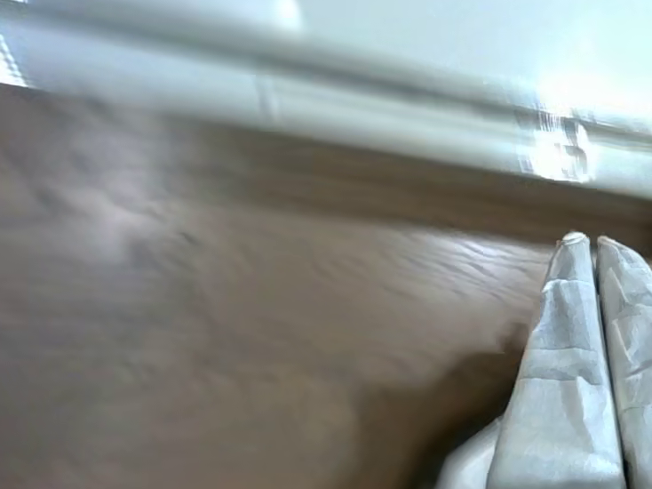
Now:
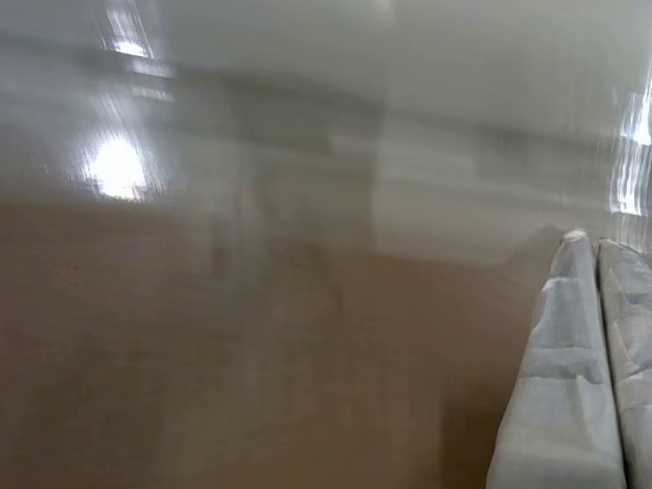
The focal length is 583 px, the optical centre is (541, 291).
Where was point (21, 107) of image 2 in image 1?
out of view
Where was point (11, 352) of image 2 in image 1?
out of view
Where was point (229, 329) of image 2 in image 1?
[133, 351]
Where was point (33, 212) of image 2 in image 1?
out of view
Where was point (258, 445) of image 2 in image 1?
[159, 466]
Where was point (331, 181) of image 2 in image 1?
[241, 211]
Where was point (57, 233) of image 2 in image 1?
out of view
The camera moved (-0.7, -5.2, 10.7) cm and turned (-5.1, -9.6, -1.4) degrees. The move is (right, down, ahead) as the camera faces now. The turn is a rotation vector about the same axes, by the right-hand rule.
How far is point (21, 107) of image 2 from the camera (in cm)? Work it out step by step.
Match in image 1: out of view, so can't triangulate
Depth ≈ 64.4 cm
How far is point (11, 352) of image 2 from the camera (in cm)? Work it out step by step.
Match in image 1: out of view, so can't triangulate
Depth ≈ 69.7 cm
